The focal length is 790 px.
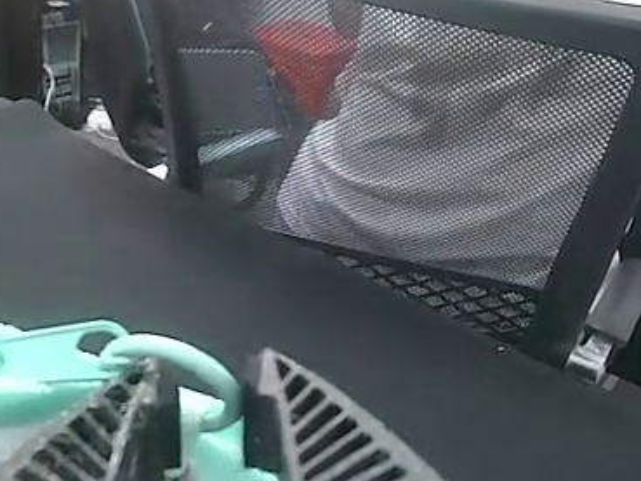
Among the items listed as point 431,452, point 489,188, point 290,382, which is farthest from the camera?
point 489,188

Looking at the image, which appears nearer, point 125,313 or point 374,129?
point 125,313

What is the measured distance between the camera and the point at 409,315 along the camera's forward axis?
538 millimetres

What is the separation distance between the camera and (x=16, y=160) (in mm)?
635

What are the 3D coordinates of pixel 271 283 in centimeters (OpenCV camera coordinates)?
(-3.3, 3.0, 54.3)

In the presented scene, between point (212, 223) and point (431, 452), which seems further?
point (212, 223)

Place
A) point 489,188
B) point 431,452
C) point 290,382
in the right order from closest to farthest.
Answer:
1. point 290,382
2. point 431,452
3. point 489,188

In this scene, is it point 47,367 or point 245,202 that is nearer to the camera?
point 47,367

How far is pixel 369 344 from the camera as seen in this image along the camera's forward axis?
50.2 cm

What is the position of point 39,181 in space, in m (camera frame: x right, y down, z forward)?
(-0.223, -0.047, 0.611)

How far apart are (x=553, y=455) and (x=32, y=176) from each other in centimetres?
43.1

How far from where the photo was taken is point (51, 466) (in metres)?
0.097

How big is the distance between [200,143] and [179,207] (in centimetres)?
13.1

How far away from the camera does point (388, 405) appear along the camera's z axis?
1.485 feet

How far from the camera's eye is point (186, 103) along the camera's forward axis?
717mm

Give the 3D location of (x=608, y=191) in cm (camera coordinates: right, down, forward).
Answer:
(18.8, -3.1, 54.6)

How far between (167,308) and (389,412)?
6.08 inches

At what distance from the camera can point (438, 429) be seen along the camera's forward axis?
44.3cm

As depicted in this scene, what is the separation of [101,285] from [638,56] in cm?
36.1

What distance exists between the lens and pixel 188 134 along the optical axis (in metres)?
0.727

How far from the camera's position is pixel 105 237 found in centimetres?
55.6

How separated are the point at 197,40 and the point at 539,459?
44.7 cm

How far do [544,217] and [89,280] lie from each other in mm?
323
